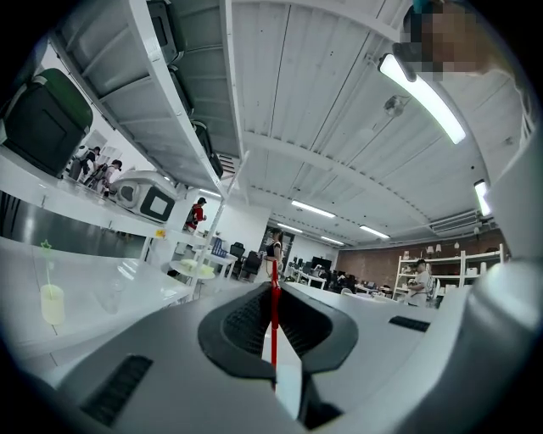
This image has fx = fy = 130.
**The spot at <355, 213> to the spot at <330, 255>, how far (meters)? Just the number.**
2.26

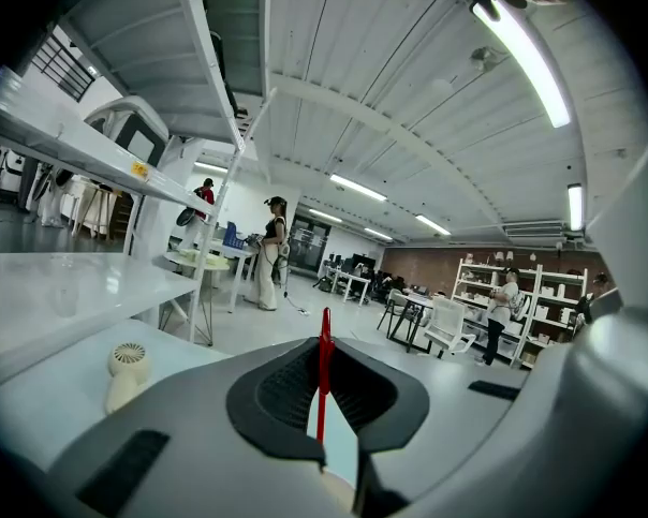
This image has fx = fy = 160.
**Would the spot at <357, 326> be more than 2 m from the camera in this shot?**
yes

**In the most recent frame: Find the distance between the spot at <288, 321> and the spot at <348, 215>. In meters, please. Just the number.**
3.99

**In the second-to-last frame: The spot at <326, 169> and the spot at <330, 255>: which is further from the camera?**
spot at <330, 255>

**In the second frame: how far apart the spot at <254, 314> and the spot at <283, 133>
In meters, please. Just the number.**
3.14

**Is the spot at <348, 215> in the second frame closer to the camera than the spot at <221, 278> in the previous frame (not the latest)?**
no

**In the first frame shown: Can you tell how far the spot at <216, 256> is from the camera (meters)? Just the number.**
2.04

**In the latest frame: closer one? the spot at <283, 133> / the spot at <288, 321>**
spot at <288, 321>

